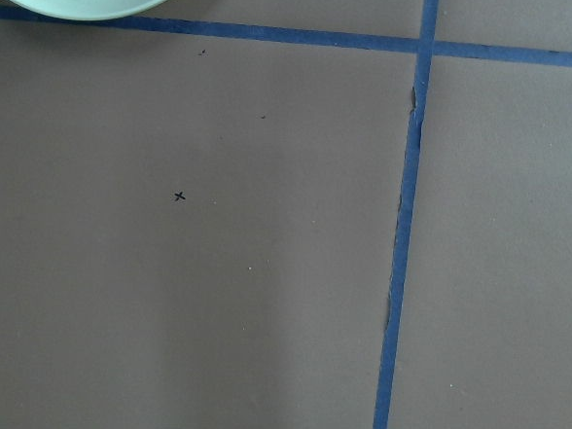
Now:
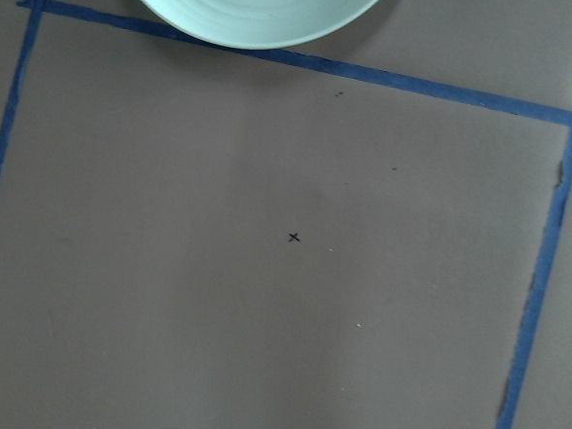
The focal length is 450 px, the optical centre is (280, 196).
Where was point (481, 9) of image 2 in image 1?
out of view
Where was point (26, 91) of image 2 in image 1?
out of view
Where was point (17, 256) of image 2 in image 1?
out of view
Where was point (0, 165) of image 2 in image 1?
out of view
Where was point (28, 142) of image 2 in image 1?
out of view
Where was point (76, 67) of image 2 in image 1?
out of view
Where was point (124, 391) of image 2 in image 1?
out of view
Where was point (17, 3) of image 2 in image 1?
out of view
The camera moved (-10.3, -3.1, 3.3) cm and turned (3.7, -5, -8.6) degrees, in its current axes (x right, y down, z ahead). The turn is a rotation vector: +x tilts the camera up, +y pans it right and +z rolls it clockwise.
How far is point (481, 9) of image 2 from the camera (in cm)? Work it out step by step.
Same point in image 1: out of view, so can't triangulate
Depth by eye ≈ 30.3 cm
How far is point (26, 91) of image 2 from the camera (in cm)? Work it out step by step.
Same point in image 1: out of view, so can't triangulate
Depth by eye ≈ 35.1 cm
